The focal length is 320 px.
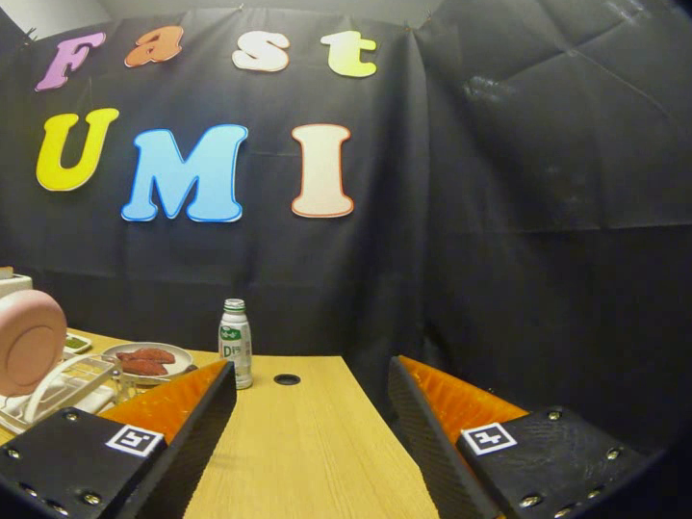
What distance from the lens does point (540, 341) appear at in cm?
49.4

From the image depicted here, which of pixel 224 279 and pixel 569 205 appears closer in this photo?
pixel 569 205

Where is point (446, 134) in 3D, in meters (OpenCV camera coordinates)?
(0.291, -0.397, 0.795)

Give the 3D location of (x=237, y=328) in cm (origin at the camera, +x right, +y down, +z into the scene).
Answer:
(-18.5, 14.0, 51.2)

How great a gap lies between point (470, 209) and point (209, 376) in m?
0.72

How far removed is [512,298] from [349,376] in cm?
37.7

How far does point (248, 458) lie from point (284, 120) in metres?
0.88

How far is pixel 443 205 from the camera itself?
81.3cm

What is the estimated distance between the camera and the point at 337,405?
1.532ft

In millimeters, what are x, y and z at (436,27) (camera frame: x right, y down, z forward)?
(343, -902, 768)

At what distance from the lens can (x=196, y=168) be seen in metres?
0.74

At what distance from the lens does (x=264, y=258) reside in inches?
30.28

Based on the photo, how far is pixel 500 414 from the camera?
0.09 metres

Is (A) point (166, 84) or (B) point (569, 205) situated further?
(A) point (166, 84)

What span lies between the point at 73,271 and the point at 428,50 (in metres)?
1.40

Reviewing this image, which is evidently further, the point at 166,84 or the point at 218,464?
the point at 166,84

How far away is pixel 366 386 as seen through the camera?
828mm

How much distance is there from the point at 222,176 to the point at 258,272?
30.4cm

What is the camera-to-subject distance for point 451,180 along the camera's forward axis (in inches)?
30.67

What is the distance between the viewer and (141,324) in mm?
688

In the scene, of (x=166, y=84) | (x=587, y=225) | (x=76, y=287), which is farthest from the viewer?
(x=166, y=84)

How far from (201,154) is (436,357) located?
88.6 cm

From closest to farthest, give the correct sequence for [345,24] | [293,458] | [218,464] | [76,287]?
[218,464]
[293,458]
[76,287]
[345,24]
